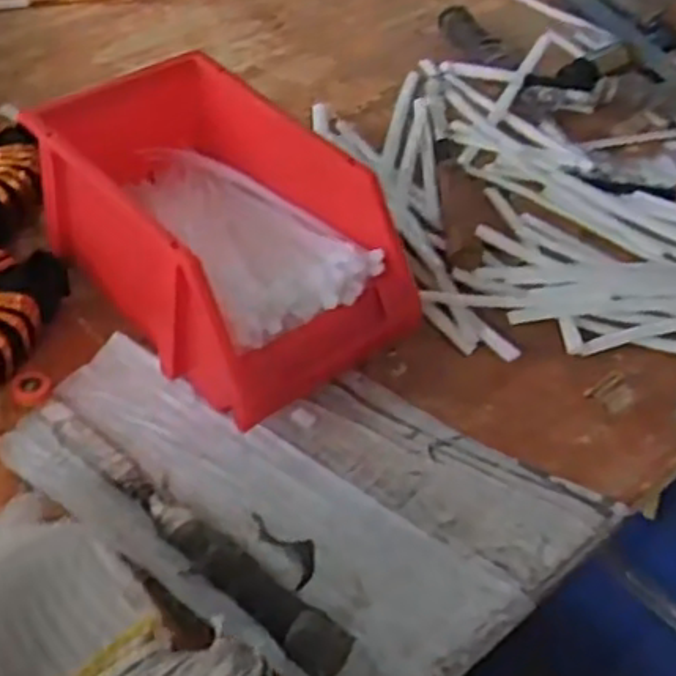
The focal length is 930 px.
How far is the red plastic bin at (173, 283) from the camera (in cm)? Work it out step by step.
Opposite edges: (98, 86), (353, 367)
Actual size: about 25.8 cm
Size in pixels = sqrt((353 - 98)^2 + (367 - 86)^2) = 379 px
Depth = focal length * actual size / size in pixels = 930 * 25.8 / 379 = 63.3 cm
